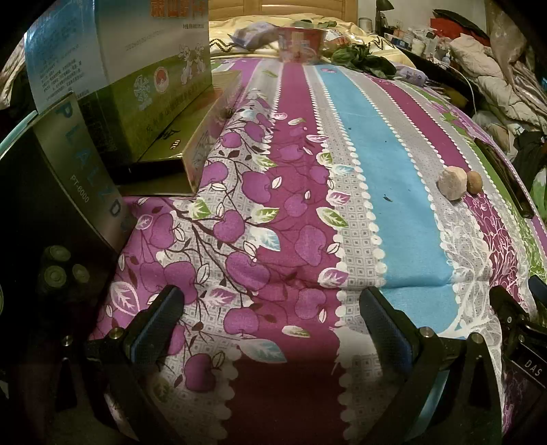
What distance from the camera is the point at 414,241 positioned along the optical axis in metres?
0.115

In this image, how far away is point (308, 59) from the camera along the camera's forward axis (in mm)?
380

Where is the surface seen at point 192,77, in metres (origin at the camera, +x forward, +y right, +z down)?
(0.148, -0.074, -0.141)

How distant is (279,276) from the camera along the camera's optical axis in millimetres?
104

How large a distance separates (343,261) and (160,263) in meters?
0.100

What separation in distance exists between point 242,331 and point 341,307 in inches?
1.99

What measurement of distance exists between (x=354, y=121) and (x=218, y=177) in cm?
16.9

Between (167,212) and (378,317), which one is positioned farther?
(167,212)

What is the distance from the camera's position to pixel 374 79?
13.23 inches

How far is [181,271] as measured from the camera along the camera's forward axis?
0.334 feet

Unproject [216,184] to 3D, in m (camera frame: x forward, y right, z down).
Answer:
(0.125, -0.035, -0.027)

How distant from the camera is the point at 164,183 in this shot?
0.387ft

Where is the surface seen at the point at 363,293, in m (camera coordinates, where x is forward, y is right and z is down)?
(0.095, 0.045, 0.033)

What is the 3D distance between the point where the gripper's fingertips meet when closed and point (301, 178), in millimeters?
72

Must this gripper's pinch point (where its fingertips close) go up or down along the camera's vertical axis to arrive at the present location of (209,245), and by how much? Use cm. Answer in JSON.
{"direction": "up", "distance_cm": 2.6}

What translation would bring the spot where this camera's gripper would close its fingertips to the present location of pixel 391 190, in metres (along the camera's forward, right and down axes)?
(0.008, 0.089, -0.063)

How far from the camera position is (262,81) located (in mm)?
262

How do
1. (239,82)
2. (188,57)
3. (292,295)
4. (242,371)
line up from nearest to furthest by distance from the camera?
(242,371)
(292,295)
(188,57)
(239,82)

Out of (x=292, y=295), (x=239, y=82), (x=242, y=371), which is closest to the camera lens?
(x=242, y=371)

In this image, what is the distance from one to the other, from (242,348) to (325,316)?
0.143 ft

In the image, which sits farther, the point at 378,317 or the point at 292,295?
the point at 292,295

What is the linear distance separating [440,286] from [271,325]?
0.108 metres

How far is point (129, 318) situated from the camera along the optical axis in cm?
8.7

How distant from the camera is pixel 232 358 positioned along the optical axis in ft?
0.268

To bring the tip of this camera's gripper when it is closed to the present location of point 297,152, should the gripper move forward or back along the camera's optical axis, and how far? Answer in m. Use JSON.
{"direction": "forward", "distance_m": 0.027}

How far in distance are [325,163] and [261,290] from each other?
105mm
